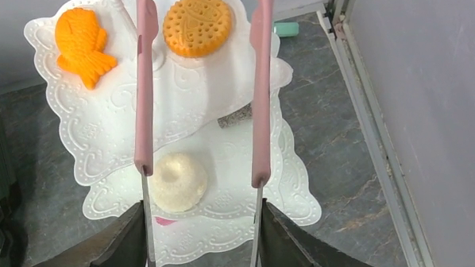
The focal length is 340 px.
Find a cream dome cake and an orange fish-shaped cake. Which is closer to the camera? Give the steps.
Cream dome cake: at (179, 181), depth ≈ 31.5 cm
Orange fish-shaped cake: at (80, 36), depth ≈ 24.2 cm
Comparison: 24.2 < 31.5
Closer to the camera: orange fish-shaped cake
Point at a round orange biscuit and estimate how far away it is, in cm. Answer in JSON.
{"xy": [195, 24], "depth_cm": 23.0}
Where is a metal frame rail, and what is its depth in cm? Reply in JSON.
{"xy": [380, 177], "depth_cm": 44.3}
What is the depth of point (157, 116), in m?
0.224
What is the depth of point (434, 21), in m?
0.338
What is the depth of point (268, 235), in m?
0.120
